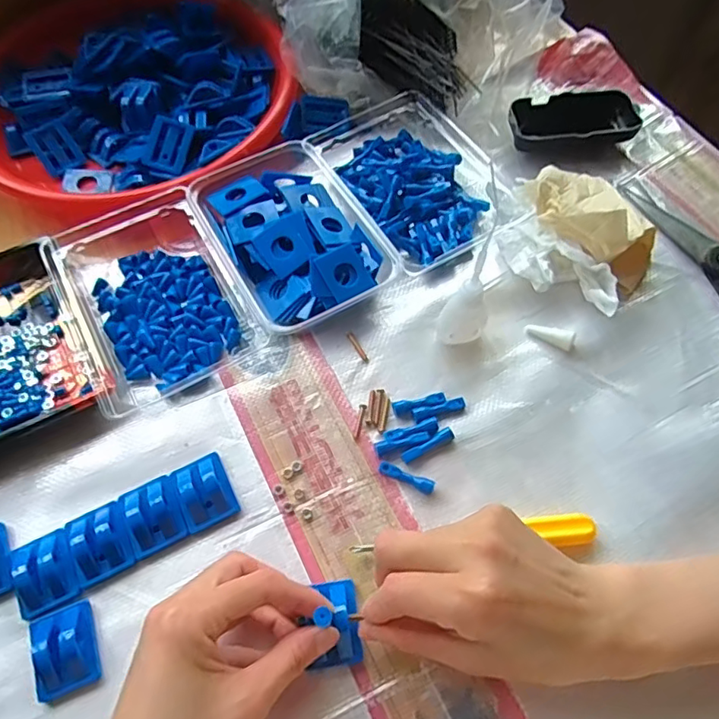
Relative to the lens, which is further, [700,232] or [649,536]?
[700,232]

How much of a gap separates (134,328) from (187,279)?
5.6 centimetres

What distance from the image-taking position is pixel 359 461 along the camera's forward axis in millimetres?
371

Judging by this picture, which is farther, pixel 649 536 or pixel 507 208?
pixel 507 208

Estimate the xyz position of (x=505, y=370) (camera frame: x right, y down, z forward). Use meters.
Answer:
(0.105, 0.008, 0.403)

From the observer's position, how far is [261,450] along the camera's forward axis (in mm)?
378

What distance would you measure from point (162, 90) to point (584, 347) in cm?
43.7

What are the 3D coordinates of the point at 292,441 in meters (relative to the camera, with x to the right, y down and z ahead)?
(-0.045, 0.056, 0.380)

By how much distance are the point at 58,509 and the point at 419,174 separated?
1.223ft

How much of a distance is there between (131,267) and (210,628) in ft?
0.97

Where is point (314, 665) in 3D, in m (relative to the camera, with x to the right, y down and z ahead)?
(-0.025, 0.171, 0.312)

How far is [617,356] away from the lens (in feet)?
1.32

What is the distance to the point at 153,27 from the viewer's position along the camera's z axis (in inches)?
21.10

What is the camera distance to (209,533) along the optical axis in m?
0.35

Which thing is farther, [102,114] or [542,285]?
[102,114]

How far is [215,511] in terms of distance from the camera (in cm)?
35.3

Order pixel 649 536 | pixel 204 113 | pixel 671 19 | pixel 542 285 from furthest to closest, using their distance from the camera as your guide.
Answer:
1. pixel 671 19
2. pixel 204 113
3. pixel 542 285
4. pixel 649 536

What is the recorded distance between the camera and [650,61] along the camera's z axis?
1254 millimetres

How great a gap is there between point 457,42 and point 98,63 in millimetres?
342

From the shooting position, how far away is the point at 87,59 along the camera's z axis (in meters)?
0.52

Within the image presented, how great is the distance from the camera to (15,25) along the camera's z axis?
0.59 metres

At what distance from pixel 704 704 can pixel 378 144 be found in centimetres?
45.0

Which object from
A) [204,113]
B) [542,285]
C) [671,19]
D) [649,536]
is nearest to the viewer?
[649,536]
